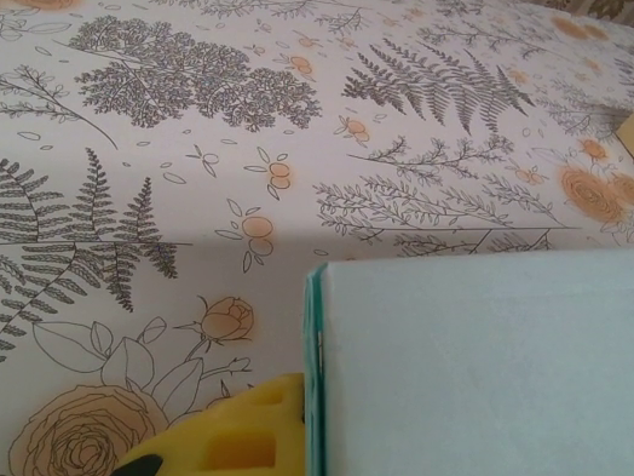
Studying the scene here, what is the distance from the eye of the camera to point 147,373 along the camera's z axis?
14.9 centimetres

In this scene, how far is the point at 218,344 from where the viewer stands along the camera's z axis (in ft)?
0.529

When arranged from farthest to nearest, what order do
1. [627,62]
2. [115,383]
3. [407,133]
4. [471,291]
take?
1. [627,62]
2. [407,133]
3. [115,383]
4. [471,291]

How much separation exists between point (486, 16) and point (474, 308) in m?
0.435

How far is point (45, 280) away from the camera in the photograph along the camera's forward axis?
157mm

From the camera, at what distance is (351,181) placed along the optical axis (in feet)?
0.758

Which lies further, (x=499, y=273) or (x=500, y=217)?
(x=500, y=217)

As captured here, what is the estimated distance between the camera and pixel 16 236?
16.3cm

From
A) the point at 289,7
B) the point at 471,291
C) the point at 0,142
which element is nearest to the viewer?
the point at 471,291

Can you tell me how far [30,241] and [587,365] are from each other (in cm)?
17.1

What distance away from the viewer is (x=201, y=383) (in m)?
0.152

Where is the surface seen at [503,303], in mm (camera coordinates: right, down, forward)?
(25, 9, 63)

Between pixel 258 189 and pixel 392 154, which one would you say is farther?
pixel 392 154

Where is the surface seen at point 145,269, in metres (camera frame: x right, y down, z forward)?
(-0.062, 0.011, 0.171)

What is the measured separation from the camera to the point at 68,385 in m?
0.140

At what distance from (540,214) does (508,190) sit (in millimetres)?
21

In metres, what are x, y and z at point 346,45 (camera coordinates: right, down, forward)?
(0.020, -0.128, 0.311)

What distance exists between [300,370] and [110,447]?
62mm

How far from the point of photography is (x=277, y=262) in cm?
18.9

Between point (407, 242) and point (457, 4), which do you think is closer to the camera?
point (407, 242)

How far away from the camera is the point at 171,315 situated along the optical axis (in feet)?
0.534

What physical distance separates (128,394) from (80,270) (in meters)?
0.048

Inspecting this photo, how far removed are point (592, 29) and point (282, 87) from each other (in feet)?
1.319
